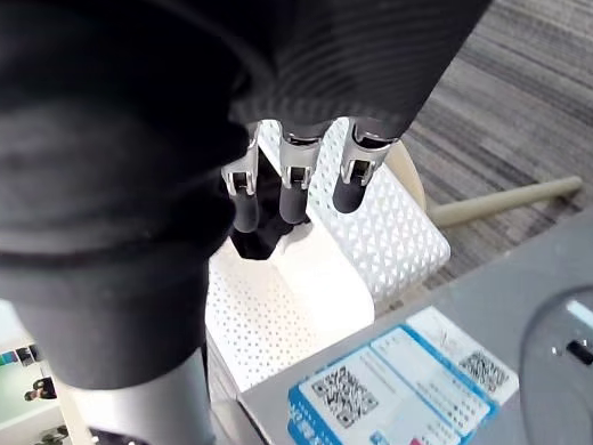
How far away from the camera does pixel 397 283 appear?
292 millimetres

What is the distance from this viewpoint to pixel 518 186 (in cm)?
64.1

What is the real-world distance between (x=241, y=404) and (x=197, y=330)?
0.441 ft

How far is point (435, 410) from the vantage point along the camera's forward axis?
0.203 m

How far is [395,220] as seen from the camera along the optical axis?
33.6 cm

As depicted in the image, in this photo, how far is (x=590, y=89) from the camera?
54.0cm

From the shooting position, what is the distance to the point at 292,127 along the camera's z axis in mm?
132

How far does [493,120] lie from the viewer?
65.1 cm

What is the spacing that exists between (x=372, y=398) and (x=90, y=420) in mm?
168

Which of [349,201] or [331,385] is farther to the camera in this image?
[331,385]

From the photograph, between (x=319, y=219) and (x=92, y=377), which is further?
(x=319, y=219)

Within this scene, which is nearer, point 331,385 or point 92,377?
point 92,377

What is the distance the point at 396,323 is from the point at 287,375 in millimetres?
94

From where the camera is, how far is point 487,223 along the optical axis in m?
0.692

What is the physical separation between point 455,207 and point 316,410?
0.322 meters

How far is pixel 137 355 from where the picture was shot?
6.2 cm

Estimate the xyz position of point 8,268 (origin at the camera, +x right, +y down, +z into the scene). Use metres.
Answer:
(-0.043, 0.007, 0.051)

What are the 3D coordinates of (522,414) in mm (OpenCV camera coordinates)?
(145, 124, 219)

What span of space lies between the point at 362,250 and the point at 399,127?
0.199 meters

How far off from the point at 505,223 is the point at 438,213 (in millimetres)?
347

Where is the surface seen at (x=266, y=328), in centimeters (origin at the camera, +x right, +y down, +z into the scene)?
(-4.3, 14.9, 48.0)

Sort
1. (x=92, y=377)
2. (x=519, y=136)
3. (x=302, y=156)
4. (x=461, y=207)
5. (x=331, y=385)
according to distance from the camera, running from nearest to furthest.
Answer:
(x=92, y=377)
(x=302, y=156)
(x=331, y=385)
(x=461, y=207)
(x=519, y=136)

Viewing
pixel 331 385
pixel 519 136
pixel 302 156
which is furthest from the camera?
pixel 519 136
